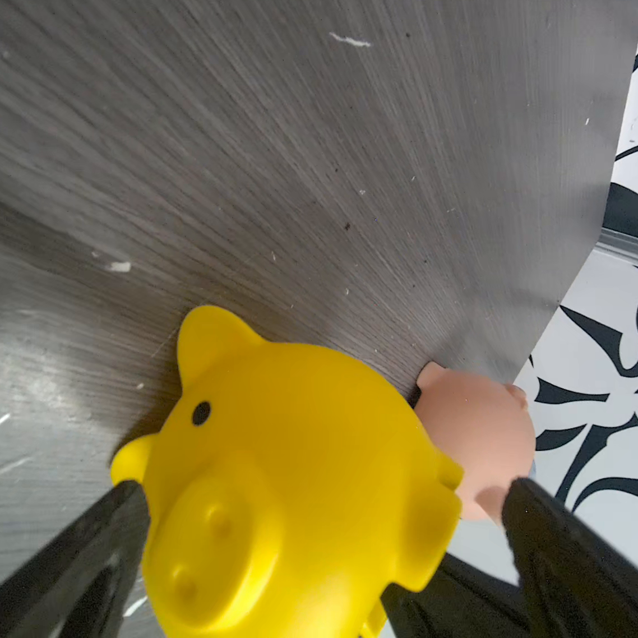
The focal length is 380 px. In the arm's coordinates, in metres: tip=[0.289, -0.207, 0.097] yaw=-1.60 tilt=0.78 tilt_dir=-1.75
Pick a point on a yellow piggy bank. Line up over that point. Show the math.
Yellow piggy bank: at (291, 471)
Spot straight below the gripper: (283, 464)
Gap right in the image ≈ 0.000 m
Gap up in the image ≈ -0.001 m
Image right, in the arm's axes = (cos(yaw), sin(yaw)) = (cos(-1.60), sin(-1.60)) = (-0.029, -1.000)
Image up, in the arm's axes = (-sin(yaw), cos(yaw)) = (1.000, -0.029)
Move = gap right * image right + gap up * image up = 0.000 * (-0.029, -1.000) + (-0.001) * (1.000, -0.029) = (-0.001, 0.000) m
Goal = tip + move = (0.289, -0.207) + (-0.001, 0.000) = (0.288, -0.207) m
Distance to move = sqrt((-0.001)^2 + 0.000^2) = 0.001 m
Lined up before moving (within 0.02 m)? 0.001 < 0.02, so yes
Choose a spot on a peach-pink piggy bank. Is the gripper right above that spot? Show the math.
Peach-pink piggy bank: at (471, 412)
Spot straight below the gripper: (283, 464)
Gap right in the image ≈ 0.189 m
Gap up in the image ≈ -0.146 m (as if seen from straight overhead; perspective puts the point's pixel above the landing spot)
Image right, in the arm's axes = (cos(yaw), sin(yaw)) = (cos(-1.60), sin(-1.60)) = (-0.029, -1.000)
Image up, in the arm's axes = (-sin(yaw), cos(yaw)) = (1.000, -0.029)
Move = gap right * image right + gap up * image up = 0.189 * (-0.029, -1.000) + (-0.146) * (1.000, -0.029) = (-0.151, -0.185) m
Goal = tip + move = (0.289, -0.207) + (-0.151, -0.185) = (0.138, -0.392) m
Distance to move = sqrt((-0.151)^2 + (-0.185)^2) = 0.239 m
Lined up (within 0.02 m)? 0.239 >= 0.02, so no
